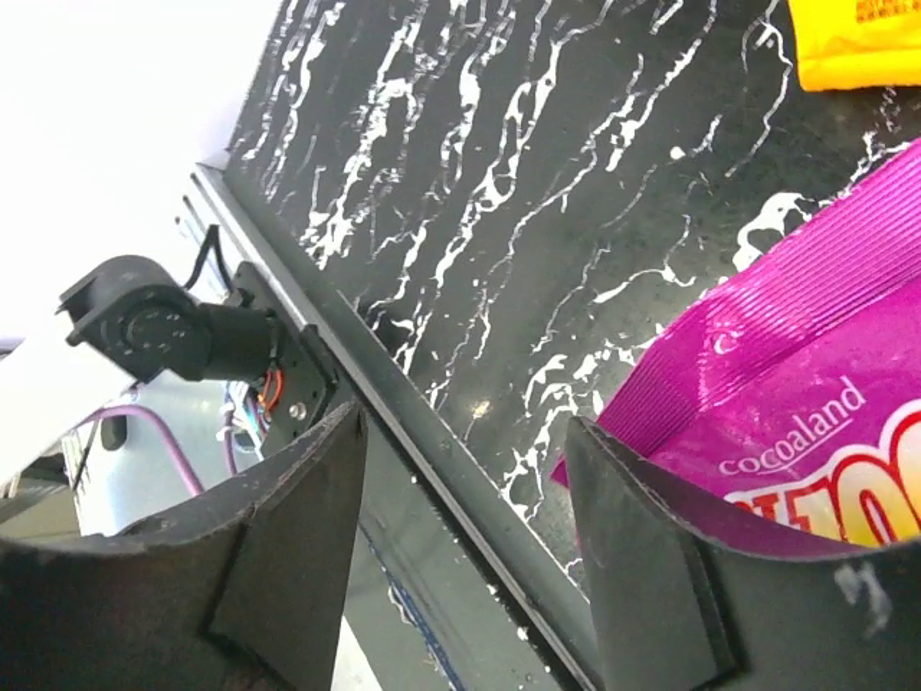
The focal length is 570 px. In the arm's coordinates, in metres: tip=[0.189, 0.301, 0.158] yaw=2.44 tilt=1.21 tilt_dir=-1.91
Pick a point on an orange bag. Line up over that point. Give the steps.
Orange bag: pixel (855, 43)
Where the gripper would land: (678, 439)
Gap right in the picture ≈ 0.088 m
Gap up in the picture ≈ 0.123 m
Picture right, in the arm's axes = (cos(yaw), sin(yaw)) = (cos(2.44), sin(2.44)) = (-0.764, 0.645)
Picture up, in the arm's axes = (-sin(yaw), cos(yaw)) = (-0.645, -0.764)
Move = gap right × picture right + gap up × picture up = 0.088 × (-0.764, 0.645) + 0.123 × (-0.645, -0.764) = (-0.147, -0.037) m
Target = tip + move = (0.189, 0.301) + (-0.147, -0.037) = (0.042, 0.264) m
Distance to move = √((-0.147)² + (-0.037)²) = 0.152 m
Lined up before the move (within 0.02 m)? 0.152 ≥ 0.02, so no
